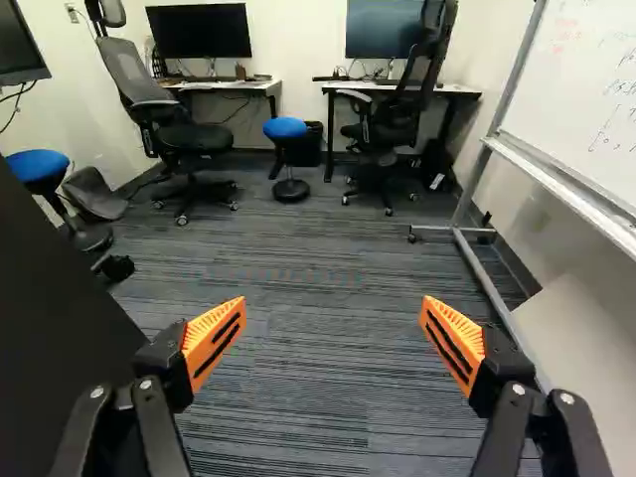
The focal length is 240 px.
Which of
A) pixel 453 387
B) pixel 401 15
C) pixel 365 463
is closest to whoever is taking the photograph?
pixel 365 463

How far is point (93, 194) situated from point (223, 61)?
5.291ft

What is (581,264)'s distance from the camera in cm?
87.4

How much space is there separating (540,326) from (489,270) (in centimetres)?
48.0

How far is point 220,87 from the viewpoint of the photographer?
1.84 meters

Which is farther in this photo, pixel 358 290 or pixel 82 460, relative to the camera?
pixel 358 290

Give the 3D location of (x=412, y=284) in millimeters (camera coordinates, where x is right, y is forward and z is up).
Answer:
(484, 1323, -202)

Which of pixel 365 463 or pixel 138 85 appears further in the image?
pixel 138 85

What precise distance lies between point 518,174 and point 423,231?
2.005 ft

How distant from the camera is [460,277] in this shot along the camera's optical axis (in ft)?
4.47

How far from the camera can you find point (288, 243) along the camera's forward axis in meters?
1.58

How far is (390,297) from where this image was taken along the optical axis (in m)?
1.25

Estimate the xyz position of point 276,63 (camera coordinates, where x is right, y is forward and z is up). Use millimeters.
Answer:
(-467, 2216, 1746)

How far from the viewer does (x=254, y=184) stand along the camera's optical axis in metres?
2.24

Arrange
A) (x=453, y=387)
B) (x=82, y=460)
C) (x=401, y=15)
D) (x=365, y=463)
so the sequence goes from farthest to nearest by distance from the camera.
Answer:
(x=401, y=15), (x=453, y=387), (x=365, y=463), (x=82, y=460)

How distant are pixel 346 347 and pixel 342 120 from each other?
7.521ft

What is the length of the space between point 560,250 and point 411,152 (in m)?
1.85

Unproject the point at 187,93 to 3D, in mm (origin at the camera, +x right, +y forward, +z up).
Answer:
(-1055, 1780, 1172)

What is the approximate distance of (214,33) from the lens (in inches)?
74.75

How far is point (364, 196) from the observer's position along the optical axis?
6.861ft

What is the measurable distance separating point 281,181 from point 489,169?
5.273ft

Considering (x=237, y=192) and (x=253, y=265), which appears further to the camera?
(x=237, y=192)

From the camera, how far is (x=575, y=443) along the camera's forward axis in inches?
3.10
